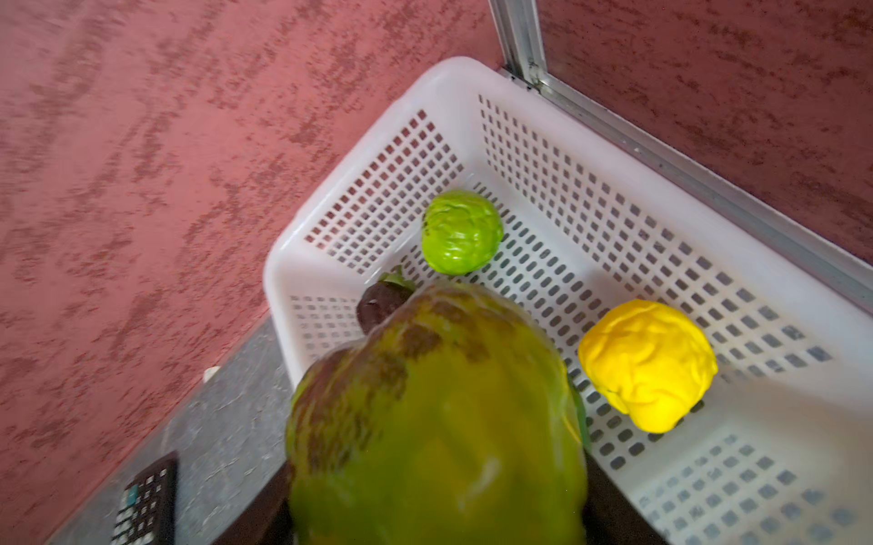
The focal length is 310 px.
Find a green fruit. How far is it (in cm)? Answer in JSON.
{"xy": [462, 230], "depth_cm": 25.3}
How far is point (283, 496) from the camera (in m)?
0.067
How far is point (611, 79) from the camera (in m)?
0.314
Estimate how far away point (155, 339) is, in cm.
39.8
